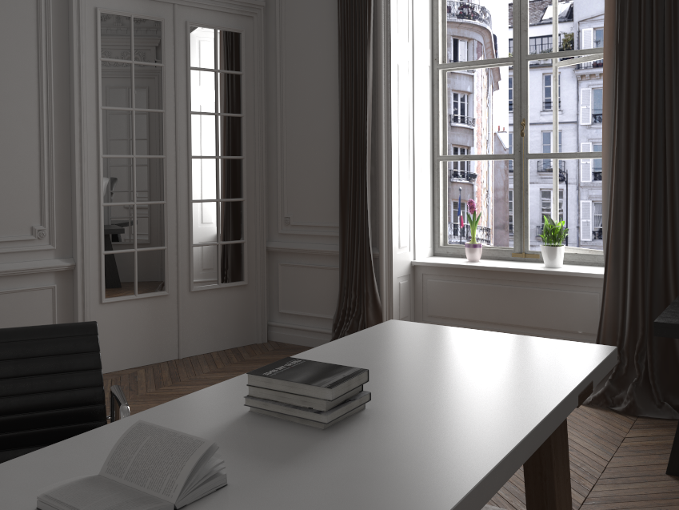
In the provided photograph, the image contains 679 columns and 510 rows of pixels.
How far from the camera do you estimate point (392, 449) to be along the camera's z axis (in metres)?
1.63

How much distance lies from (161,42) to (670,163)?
3470 millimetres

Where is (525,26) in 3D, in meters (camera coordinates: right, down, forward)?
(1.38, -1.70, 5.18)

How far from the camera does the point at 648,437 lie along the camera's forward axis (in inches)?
149

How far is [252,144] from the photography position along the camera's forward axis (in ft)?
18.4

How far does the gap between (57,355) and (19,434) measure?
0.24m

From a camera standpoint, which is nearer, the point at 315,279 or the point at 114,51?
the point at 114,51

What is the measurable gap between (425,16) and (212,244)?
2.45 meters

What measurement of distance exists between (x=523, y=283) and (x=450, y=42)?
4185 mm

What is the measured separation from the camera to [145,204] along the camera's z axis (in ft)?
16.5

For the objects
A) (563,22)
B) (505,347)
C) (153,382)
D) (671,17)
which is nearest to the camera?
(505,347)

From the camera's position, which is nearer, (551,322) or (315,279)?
(551,322)

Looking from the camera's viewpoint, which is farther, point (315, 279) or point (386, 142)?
point (315, 279)

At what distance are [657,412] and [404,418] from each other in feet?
9.21

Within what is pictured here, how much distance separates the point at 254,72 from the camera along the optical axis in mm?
5541

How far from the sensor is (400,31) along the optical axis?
16.9 feet

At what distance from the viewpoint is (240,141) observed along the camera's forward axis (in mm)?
5524

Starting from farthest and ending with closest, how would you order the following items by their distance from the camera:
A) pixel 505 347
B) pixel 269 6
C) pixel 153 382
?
pixel 269 6, pixel 153 382, pixel 505 347

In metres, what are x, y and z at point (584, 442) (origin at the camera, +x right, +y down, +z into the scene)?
(1.23, 0.94, 3.71)

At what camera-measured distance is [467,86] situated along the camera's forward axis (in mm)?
8284

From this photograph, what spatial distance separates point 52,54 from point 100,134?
1.97ft

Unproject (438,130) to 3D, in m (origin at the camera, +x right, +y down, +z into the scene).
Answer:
(0.80, -1.00, 5.65)

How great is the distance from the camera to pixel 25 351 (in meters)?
2.07
